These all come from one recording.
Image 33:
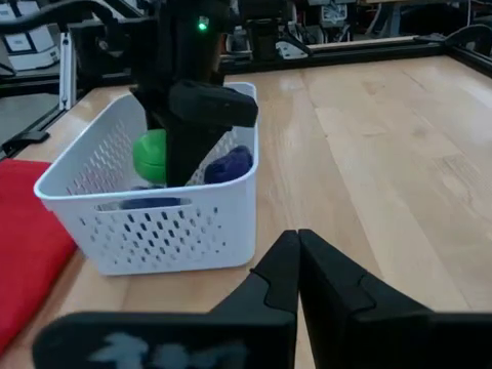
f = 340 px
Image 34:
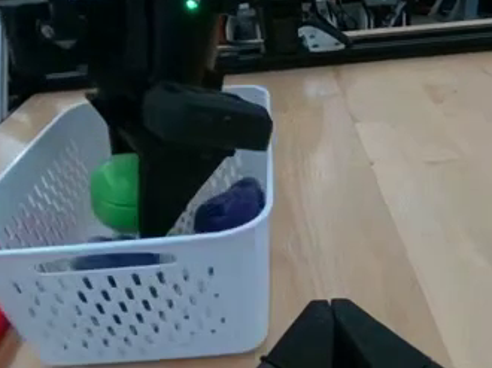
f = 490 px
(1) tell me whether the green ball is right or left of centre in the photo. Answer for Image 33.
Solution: Left
